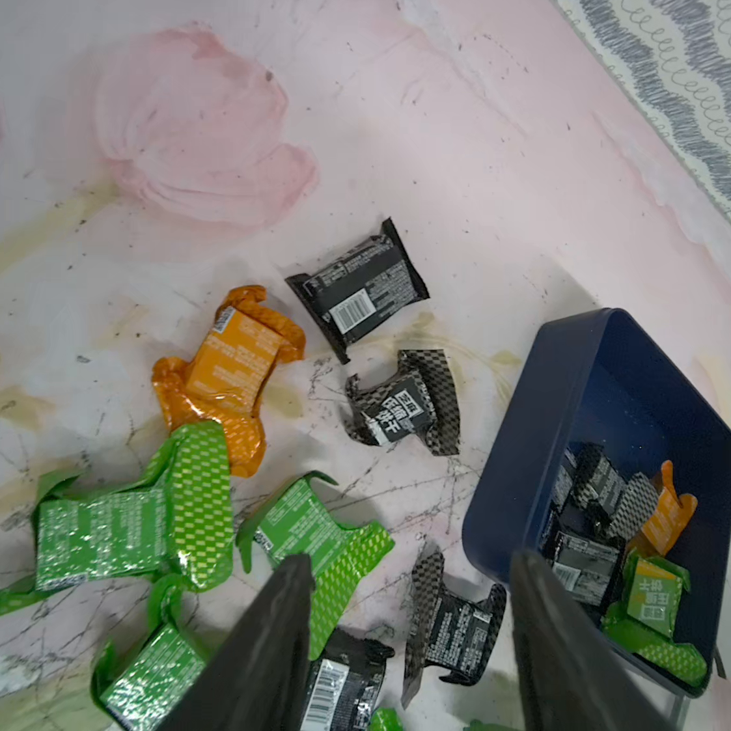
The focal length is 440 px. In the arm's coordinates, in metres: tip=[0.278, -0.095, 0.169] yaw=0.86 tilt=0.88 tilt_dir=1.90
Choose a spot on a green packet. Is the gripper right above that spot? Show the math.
Green packet: pixel (292, 526)
Going straight down, the gripper lands at: (262, 511)
Gap right in the picture ≈ 0.014 m
Gap up in the picture ≈ -0.006 m
Picture right, in the arm's axes = (cos(yaw), sin(yaw)) = (cos(0.86), sin(0.86)) = (0.652, 0.758)
Picture up, in the arm's axes = (-sin(yaw), cos(yaw)) = (-0.758, 0.652)
Move = gap right × picture right + gap up × picture up = 0.014 × (0.652, 0.758) + (-0.006) × (-0.758, 0.652) = (0.014, 0.007) m
Goal = tip + move = (0.278, -0.095) + (0.014, 0.007) = (0.292, -0.088) m
Length of the move = √(0.014² + 0.007²) = 0.016 m
Lined up (within 0.02 m)? 0.016 < 0.02, so yes
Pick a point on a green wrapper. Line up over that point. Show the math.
Green wrapper: pixel (140, 683)
Going straight down, the gripper lands at: (262, 511)
Gap right in the picture ≈ -0.042 m
Gap up in the picture ≈ -0.057 m
Picture right, in the arm's axes = (cos(yaw), sin(yaw)) = (cos(0.86), sin(0.86)) = (0.652, 0.758)
Picture up, in the arm's axes = (-sin(yaw), cos(yaw)) = (-0.758, 0.652)
Move = gap right × picture right + gap up × picture up = -0.042 × (0.652, 0.758) + (-0.057) × (-0.758, 0.652) = (0.016, -0.069) m
Goal = tip + move = (0.278, -0.095) + (0.016, -0.069) = (0.294, -0.164) m
Length of the move = √(0.016² + (-0.069)²) = 0.071 m
Lined up to begin with (within 0.02 m)? 0.071 ≥ 0.02, so no
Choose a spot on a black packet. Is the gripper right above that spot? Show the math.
Black packet: pixel (362, 289)
Going straight down, the gripper lands at: (262, 511)
Gap right in the picture ≈ 0.047 m
Gap up in the picture ≈ 0.111 m
Picture right, in the arm's axes = (cos(yaw), sin(yaw)) = (cos(0.86), sin(0.86)) = (0.652, 0.758)
Picture up, in the arm's axes = (-sin(yaw), cos(yaw)) = (-0.758, 0.652)
Move = gap right × picture right + gap up × picture up = 0.047 × (0.652, 0.758) + 0.111 × (-0.758, 0.652) = (-0.053, 0.108) m
Goal = tip + move = (0.278, -0.095) + (-0.053, 0.108) = (0.225, 0.013) m
Length of the move = √((-0.053)² + 0.108²) = 0.120 m
Lined up (within 0.02 m)? 0.120 ≥ 0.02, so no
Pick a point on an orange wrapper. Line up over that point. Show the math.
Orange wrapper: pixel (209, 387)
Going straight down, the gripper lands at: (262, 511)
Gap right in the picture ≈ -0.029 m
Gap up in the picture ≈ 0.053 m
Picture right, in the arm's axes = (cos(yaw), sin(yaw)) = (cos(0.86), sin(0.86)) = (0.652, 0.758)
Picture up, in the arm's axes = (-sin(yaw), cos(yaw)) = (-0.758, 0.652)
Move = gap right × picture right + gap up × picture up = -0.029 × (0.652, 0.758) + 0.053 × (-0.758, 0.652) = (-0.059, 0.013) m
Goal = tip + move = (0.278, -0.095) + (-0.059, 0.013) = (0.219, -0.082) m
Length of the move = √((-0.059)² + 0.013²) = 0.060 m
Lined up to begin with (within 0.02 m)? 0.060 ≥ 0.02, so no
